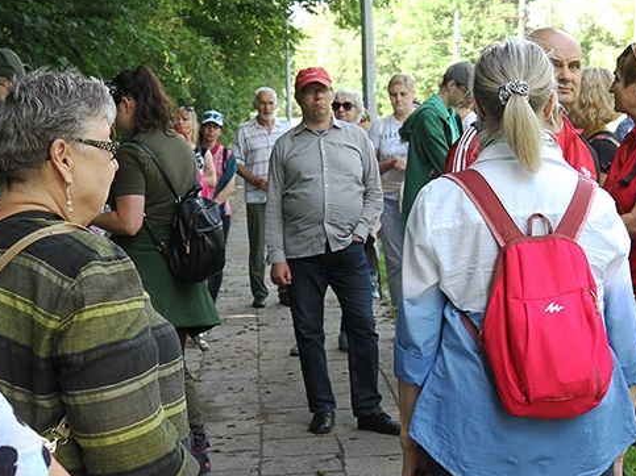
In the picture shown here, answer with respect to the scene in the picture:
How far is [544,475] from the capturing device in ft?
9.19

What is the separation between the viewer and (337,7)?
25.1 meters

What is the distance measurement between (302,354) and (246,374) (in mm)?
1612

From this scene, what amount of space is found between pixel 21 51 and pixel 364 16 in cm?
584

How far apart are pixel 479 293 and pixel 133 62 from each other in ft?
35.4

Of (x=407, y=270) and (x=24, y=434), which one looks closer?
(x=24, y=434)

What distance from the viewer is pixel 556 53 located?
4.49 metres

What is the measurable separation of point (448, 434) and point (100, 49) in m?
9.24

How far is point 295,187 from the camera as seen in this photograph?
6.28 meters

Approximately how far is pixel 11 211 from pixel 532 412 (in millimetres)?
1380

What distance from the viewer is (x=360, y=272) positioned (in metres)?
6.29

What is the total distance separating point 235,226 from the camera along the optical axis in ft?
65.7

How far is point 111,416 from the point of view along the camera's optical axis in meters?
2.14

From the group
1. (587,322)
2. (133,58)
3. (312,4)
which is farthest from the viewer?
(312,4)

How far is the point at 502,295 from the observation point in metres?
2.69

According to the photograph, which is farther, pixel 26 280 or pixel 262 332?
pixel 262 332

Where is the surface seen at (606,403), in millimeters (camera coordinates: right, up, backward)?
(778, -446, -2882)

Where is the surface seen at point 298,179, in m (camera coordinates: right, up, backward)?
(-0.12, 0.35, -6.30)

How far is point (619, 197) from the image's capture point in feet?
14.2

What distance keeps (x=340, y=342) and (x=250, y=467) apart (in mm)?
2710

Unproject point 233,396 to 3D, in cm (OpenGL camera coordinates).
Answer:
(-57, -107, -710)

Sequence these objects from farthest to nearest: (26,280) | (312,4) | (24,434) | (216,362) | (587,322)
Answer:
(312,4), (216,362), (587,322), (26,280), (24,434)
